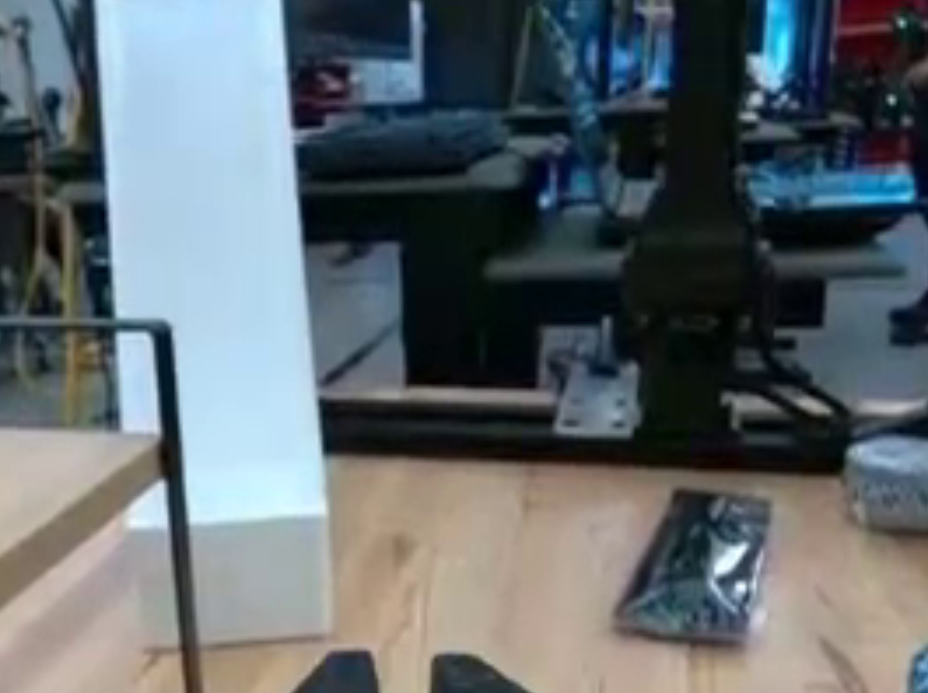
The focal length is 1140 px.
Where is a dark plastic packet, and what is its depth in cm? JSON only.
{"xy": [698, 579], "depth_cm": 55.0}
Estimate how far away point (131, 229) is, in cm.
55.6
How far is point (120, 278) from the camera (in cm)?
54.9
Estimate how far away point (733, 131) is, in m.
0.635
